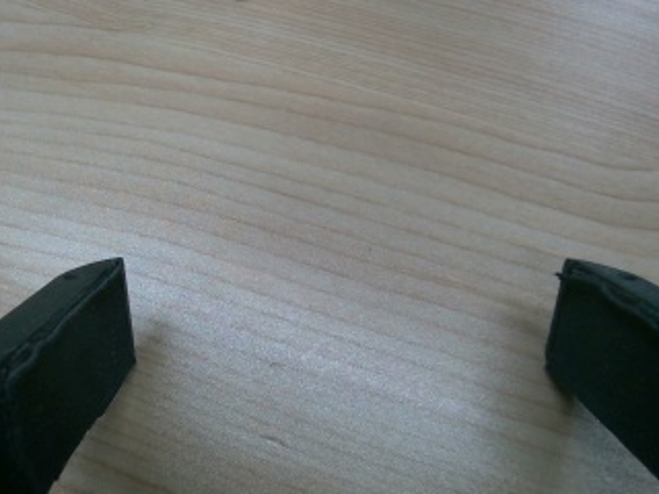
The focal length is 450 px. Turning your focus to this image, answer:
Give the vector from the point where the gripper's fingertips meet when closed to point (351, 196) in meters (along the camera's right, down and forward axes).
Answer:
(0.004, -0.022, 0.004)

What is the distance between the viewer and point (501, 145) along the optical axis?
0.127 meters

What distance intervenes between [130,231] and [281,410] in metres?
0.057

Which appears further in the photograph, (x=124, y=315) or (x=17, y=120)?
(x=17, y=120)

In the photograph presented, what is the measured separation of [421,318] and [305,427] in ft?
0.115

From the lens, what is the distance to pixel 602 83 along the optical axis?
0.457 ft

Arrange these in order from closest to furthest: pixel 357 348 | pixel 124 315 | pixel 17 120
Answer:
pixel 124 315
pixel 357 348
pixel 17 120

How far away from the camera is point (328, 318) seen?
0.102m

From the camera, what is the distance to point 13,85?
0.127 m

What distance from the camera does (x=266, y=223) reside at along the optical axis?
11.2 centimetres

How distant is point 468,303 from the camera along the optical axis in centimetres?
10.6

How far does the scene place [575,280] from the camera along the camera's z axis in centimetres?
8.2

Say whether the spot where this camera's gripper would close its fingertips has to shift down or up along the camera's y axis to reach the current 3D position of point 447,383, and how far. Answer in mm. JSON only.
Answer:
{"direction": "down", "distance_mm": 21}

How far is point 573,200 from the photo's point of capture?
0.394ft

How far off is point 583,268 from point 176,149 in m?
0.100

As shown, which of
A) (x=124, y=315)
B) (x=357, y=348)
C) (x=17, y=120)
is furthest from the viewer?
(x=17, y=120)

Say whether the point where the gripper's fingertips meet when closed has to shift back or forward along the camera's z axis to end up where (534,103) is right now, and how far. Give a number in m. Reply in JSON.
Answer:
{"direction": "forward", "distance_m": 0.022}

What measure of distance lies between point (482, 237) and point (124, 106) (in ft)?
0.347

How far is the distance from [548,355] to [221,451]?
72 millimetres

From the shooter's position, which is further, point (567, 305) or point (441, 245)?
point (441, 245)

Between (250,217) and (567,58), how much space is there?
11.1 centimetres

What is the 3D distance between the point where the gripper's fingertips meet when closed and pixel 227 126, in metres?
0.053

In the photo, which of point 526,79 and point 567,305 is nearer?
point 567,305

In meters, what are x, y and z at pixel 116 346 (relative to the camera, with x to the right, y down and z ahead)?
(-0.038, 0.018, 0.077)

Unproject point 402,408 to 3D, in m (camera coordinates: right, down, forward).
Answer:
(0.015, 0.034, 0.094)

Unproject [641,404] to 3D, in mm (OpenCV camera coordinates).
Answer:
(48, 24, 72)

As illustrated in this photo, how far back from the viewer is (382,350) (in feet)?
0.326
